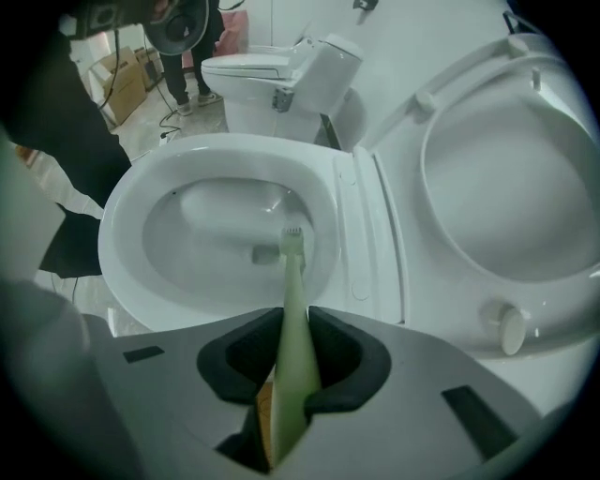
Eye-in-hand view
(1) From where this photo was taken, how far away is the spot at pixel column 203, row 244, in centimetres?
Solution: 32.3
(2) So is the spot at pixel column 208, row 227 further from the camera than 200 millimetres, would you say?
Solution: yes
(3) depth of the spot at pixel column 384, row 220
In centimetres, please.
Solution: 21.7
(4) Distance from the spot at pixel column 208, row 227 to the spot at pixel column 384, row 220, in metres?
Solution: 0.394
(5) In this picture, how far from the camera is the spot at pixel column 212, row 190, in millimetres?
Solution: 303
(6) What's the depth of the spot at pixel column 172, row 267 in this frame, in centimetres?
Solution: 25.8
